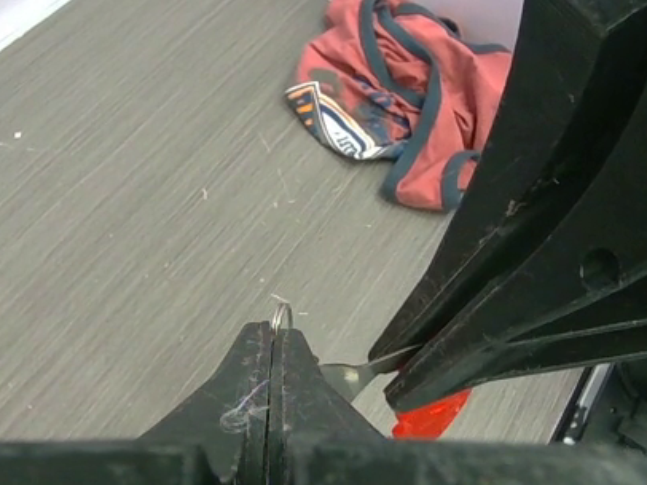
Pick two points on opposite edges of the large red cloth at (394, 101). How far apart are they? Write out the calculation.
Physical size ≈ 17.5 cm
Endpoints: (364, 159), (439, 18)
Size in the image = √((439 − 364)² + (159 − 18)²) = 160 px
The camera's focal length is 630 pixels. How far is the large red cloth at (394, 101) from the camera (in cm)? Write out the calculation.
Distance from the camera = focal length × physical size ÷ size in the image = 630 × 17.5 ÷ 160 = 68.9 cm
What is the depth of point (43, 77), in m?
0.70
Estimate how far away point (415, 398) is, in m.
0.17
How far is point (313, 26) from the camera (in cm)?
76.3
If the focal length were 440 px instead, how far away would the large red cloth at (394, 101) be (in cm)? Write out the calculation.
Distance from the camera = focal length × physical size ÷ size in the image = 440 × 17.5 ÷ 160 = 48.1 cm
